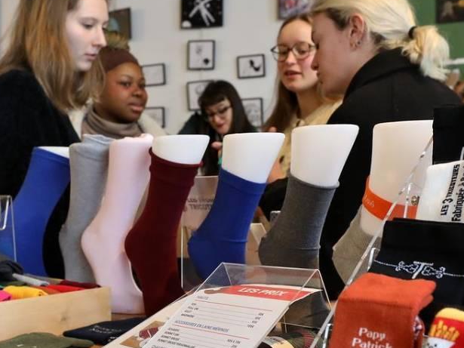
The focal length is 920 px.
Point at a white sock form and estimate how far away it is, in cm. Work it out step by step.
Position in the image: (118, 222)
Edges: (111, 308), (127, 139)
Size in the image = √((127 − 111)² + (308 − 139)²) = 170 px
Physical size ≈ 26.6 cm
Distance = focal length × physical size / size in the image = 920 × 26.6 / 170 = 144.0 cm
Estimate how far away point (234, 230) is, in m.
1.290
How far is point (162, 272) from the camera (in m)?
1.353
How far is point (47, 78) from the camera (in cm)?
181.5
